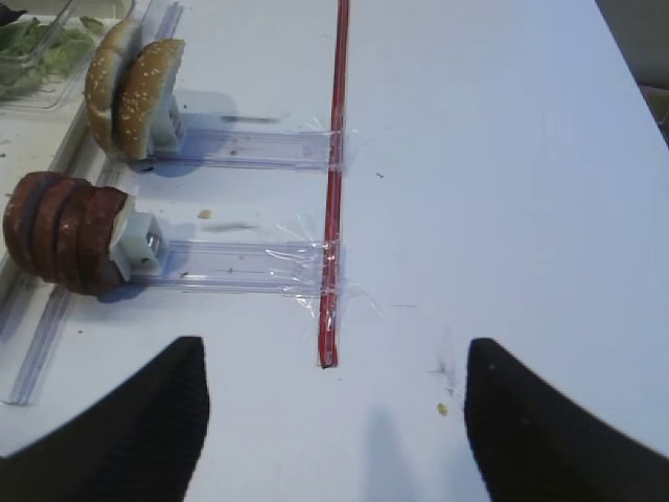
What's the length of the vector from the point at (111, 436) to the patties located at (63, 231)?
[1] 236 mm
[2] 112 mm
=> 1
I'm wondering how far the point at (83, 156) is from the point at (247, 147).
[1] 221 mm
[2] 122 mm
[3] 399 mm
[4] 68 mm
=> 2
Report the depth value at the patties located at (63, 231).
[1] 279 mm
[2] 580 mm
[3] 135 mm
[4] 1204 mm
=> 1
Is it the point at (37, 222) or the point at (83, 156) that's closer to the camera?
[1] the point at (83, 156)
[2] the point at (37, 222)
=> 2
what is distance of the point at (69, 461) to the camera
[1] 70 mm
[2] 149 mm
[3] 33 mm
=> 1
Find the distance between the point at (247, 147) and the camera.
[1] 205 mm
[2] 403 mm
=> 2
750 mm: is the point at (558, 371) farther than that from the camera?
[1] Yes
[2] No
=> 2
